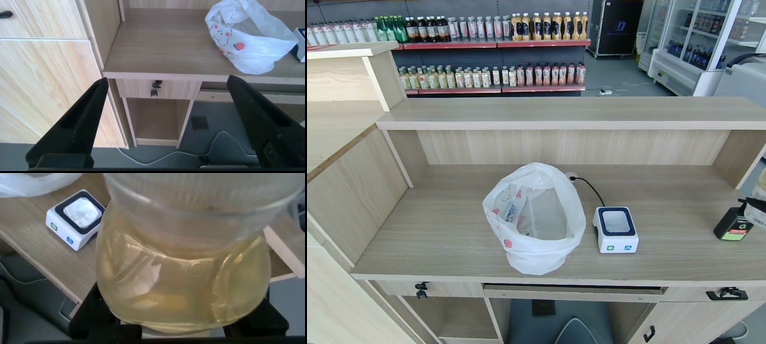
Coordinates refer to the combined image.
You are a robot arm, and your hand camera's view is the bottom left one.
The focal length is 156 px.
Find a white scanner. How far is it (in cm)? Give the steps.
Pixel: (75, 218)
Endpoints: (59, 236), (94, 198)
Apparent size = √((94 − 59)² + (236 − 198)²) = 52 px
Real size ≈ 12.1 cm
Depth = focal length × real size / apparent size = 156 × 12.1 / 52 = 36.3 cm
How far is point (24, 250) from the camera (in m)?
0.325
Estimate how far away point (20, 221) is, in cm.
34.0
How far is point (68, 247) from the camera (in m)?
0.369
